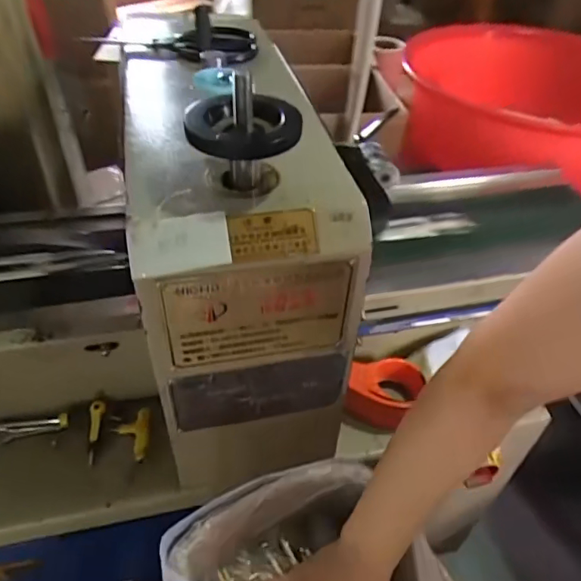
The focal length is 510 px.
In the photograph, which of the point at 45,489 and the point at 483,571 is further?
the point at 483,571

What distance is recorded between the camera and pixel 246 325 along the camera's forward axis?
1.561ft

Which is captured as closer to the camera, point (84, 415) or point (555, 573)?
point (84, 415)

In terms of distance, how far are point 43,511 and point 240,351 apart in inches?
14.59

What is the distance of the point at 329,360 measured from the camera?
54.2 cm

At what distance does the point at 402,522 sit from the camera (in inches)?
16.81

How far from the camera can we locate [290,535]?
0.555 meters

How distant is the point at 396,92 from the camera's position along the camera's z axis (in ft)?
4.708

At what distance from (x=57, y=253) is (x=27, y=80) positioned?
0.269m

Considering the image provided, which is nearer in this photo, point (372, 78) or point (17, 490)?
point (17, 490)

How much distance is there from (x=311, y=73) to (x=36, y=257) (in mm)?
833

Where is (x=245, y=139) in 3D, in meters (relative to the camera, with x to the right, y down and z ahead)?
(-0.035, -0.117, 0.396)

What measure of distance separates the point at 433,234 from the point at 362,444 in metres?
0.363

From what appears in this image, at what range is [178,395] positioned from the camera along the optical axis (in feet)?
1.700

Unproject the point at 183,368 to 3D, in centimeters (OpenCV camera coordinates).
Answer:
(-10.3, 7.5, 49.4)

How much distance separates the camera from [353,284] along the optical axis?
0.477 metres

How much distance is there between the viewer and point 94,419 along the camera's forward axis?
69.8 centimetres

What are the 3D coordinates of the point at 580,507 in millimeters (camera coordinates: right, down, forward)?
(723, 542, 1274)

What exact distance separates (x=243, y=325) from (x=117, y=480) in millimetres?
345

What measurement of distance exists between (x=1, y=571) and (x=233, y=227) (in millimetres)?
616

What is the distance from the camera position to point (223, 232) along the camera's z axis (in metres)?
0.419

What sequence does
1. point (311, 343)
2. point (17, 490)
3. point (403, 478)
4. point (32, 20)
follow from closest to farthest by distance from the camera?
point (403, 478), point (311, 343), point (17, 490), point (32, 20)

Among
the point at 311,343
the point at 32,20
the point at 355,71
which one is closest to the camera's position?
the point at 311,343
